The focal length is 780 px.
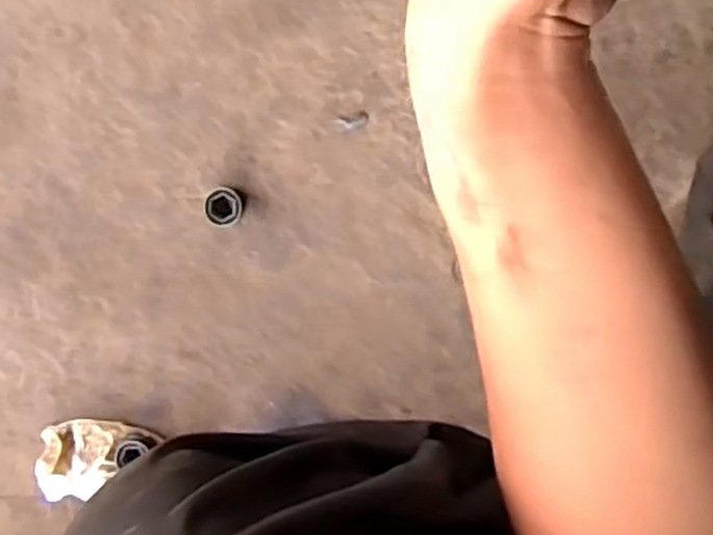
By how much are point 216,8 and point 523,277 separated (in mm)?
418

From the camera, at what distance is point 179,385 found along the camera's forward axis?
626 millimetres

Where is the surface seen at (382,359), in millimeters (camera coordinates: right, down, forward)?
(14, 71, 650)

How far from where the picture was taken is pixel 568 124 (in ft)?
0.773

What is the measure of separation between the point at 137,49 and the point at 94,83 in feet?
0.145

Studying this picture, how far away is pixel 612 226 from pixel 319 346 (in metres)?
0.402

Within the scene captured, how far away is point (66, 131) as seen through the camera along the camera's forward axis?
0.592 meters

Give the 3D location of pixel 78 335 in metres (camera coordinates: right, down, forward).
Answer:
(-0.235, 0.056, 0.625)

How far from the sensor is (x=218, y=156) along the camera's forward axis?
0.601 m

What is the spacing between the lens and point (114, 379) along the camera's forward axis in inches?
25.13

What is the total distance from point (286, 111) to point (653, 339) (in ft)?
1.328

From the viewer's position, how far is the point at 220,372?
2.071 ft

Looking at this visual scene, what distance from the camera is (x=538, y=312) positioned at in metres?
0.258

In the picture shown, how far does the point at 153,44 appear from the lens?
23.05 inches

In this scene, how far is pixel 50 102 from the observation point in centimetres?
58.8

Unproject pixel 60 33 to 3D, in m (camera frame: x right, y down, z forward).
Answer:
(-0.240, -0.189, 0.582)
